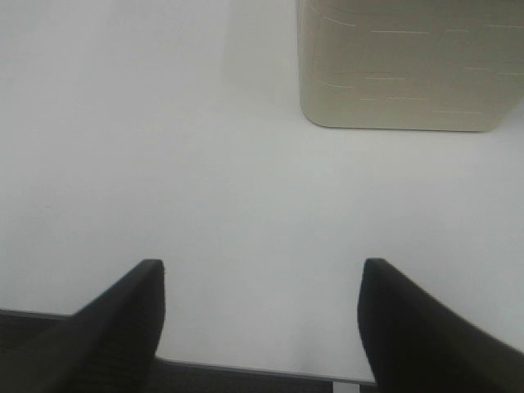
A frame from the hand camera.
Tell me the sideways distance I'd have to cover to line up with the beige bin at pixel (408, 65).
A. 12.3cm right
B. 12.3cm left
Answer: A. 12.3cm right
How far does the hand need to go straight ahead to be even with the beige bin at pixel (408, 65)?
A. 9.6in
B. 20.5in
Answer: A. 9.6in
